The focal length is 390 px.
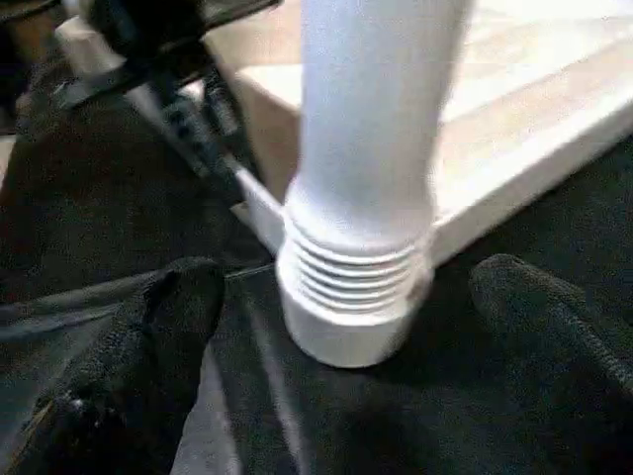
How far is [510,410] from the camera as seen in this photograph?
159 mm

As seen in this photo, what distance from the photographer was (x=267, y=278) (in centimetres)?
20.5

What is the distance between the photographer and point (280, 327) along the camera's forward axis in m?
0.184

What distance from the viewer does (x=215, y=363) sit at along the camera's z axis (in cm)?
17.0

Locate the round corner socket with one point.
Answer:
[346, 335]
